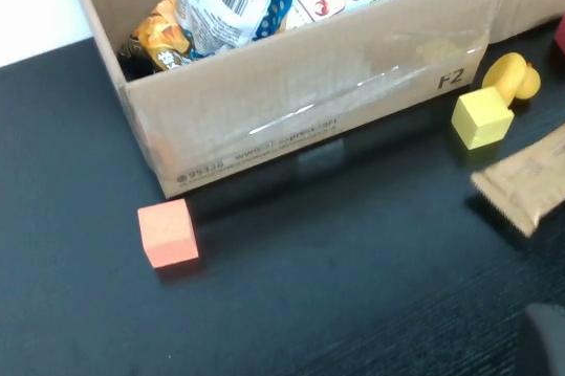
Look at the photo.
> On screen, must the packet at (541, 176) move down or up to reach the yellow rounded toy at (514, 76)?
up
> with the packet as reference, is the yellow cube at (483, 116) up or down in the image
up
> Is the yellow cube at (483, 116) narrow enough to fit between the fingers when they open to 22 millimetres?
no
